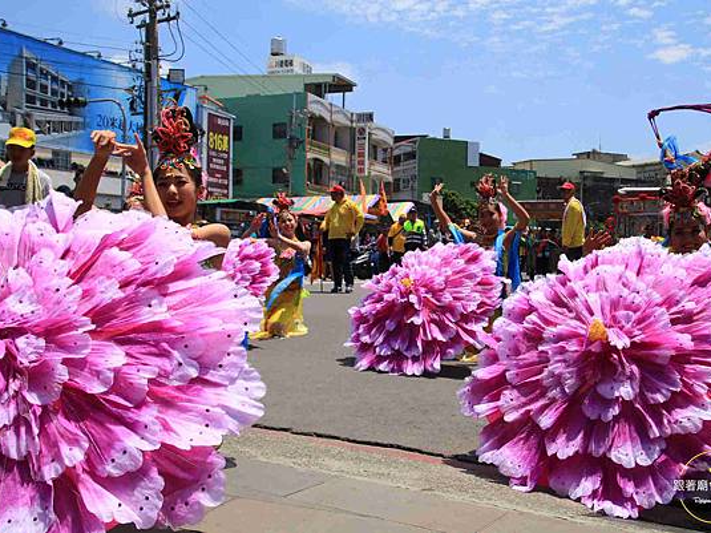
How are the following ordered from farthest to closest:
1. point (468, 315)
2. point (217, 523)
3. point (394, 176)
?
1. point (394, 176)
2. point (468, 315)
3. point (217, 523)

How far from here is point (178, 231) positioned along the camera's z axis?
2.73 metres

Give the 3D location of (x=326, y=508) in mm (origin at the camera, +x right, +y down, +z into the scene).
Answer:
(-122, 1009, 3198)

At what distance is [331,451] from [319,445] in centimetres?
15

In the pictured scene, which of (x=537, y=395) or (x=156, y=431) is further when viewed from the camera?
(x=537, y=395)

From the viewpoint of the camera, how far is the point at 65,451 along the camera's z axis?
81.2 inches

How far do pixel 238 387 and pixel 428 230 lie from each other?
21835mm

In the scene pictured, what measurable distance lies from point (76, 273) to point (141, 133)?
29629 mm

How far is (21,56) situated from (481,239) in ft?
112

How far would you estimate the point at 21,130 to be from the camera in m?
5.23

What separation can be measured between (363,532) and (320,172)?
51.2 m

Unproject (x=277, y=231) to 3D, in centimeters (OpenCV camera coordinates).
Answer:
(-92, -40, 897)

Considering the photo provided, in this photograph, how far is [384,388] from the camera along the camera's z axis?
6.22m

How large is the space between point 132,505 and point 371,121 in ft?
185

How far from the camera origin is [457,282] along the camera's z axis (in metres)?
6.94

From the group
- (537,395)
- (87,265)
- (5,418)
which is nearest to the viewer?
(5,418)

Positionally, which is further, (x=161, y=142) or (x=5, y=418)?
(x=161, y=142)

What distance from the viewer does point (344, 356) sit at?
787 cm

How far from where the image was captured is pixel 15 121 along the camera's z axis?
35.5 m

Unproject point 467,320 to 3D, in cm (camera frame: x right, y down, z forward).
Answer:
(101, 49, 690)

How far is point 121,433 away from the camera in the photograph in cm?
215

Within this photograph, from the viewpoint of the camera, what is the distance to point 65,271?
2317mm

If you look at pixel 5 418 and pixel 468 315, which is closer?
pixel 5 418
